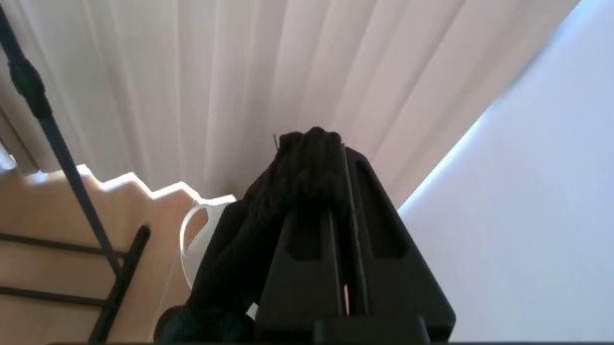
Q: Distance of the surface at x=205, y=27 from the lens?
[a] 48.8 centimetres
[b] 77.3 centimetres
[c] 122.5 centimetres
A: b
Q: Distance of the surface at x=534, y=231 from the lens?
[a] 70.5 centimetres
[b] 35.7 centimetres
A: a
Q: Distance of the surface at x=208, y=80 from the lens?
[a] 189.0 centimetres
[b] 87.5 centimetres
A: b
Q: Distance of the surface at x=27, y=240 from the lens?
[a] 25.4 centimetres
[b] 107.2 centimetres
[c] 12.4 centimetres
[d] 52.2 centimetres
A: b
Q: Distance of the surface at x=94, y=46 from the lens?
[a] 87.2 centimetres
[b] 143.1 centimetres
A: a
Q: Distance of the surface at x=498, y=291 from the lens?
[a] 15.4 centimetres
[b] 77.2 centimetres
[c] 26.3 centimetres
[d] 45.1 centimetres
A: b
